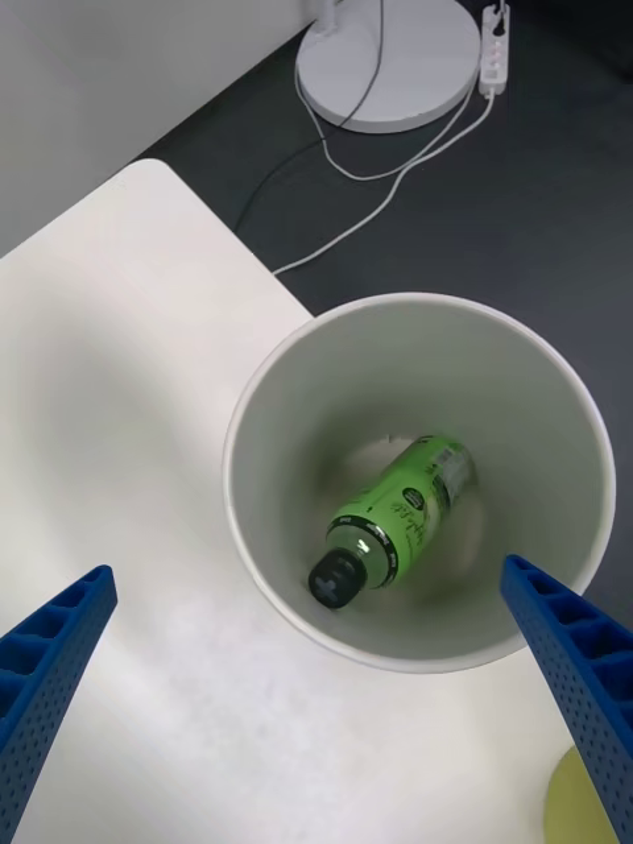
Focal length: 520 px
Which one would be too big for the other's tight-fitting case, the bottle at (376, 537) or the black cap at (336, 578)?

the bottle

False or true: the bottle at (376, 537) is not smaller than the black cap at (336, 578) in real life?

true

